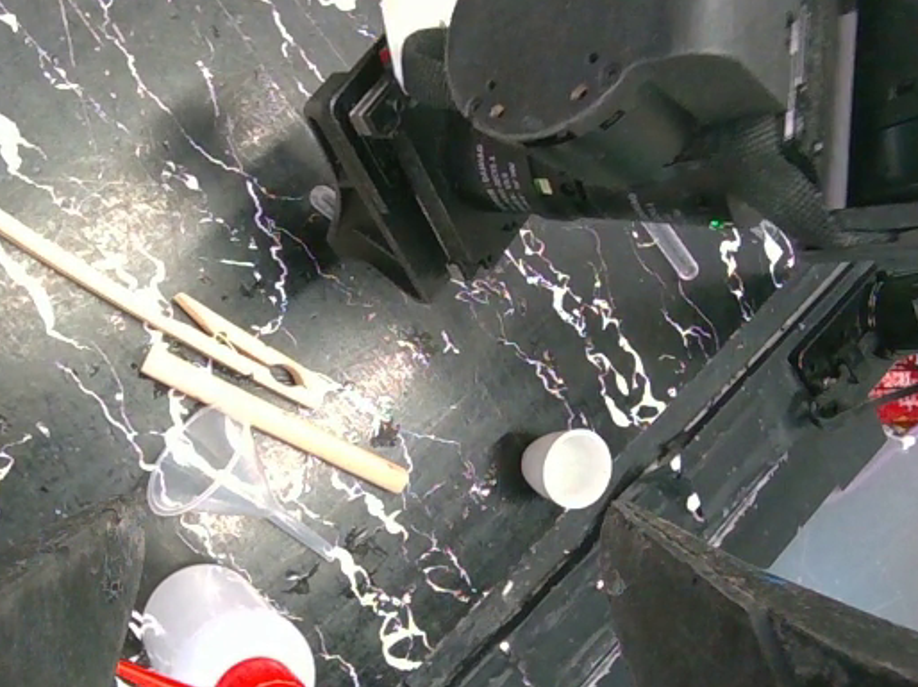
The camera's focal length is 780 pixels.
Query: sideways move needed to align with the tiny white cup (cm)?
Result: 10.9 to the right
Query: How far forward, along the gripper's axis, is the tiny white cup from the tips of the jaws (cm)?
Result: 17.9
